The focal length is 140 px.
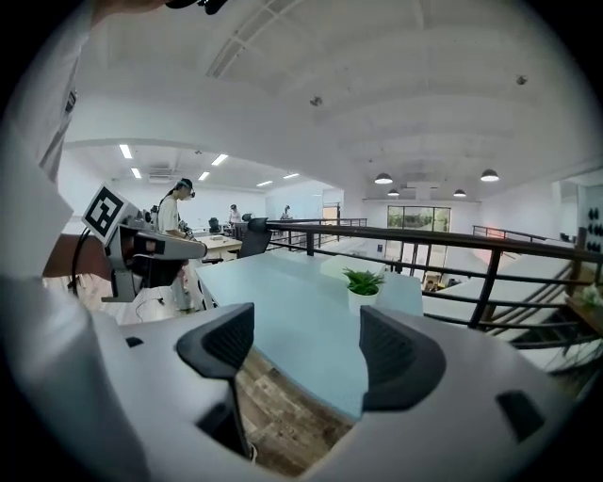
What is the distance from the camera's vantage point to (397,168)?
16.738 feet

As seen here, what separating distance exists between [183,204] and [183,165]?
180.8cm

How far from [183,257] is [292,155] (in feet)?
11.252

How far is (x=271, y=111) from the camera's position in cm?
224.4

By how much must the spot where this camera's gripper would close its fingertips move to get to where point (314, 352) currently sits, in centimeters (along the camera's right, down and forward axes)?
(2.6, 23.4, 19.0)

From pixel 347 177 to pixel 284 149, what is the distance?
3.195 meters

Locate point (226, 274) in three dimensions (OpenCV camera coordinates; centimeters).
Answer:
(-47.4, 21.9, 76.5)

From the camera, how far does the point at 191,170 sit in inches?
192.11

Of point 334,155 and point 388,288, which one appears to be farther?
point 334,155

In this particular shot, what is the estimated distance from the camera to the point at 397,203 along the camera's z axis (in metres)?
6.338

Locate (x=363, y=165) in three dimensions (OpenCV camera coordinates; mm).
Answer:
(2371, -3029, 5332)

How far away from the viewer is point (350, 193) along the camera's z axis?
5829mm

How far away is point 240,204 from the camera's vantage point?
278.60 inches

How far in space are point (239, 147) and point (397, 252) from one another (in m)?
8.440

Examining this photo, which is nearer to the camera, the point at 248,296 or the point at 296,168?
the point at 248,296

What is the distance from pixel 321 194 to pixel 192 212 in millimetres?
6117

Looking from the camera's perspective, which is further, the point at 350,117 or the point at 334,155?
the point at 334,155

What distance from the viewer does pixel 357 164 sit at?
5.315 m

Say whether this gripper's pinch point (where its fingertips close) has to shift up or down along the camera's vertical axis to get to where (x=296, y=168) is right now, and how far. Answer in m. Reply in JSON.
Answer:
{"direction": "up", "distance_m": 1.724}

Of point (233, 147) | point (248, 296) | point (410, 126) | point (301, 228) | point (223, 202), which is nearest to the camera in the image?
point (248, 296)

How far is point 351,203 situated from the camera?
242.15 inches

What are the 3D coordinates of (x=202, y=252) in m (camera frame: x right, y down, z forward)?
(-0.166, 0.024, 0.196)

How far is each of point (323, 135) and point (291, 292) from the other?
14.364 ft

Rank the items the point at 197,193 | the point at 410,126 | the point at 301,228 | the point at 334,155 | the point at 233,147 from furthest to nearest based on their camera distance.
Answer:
the point at 197,193
the point at 334,155
the point at 410,126
the point at 233,147
the point at 301,228

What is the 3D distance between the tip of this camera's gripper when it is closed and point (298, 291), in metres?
0.543

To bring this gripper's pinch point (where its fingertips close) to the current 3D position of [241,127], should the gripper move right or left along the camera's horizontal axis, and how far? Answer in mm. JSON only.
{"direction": "left", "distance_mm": 1103}

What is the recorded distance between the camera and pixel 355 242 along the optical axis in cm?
628.7
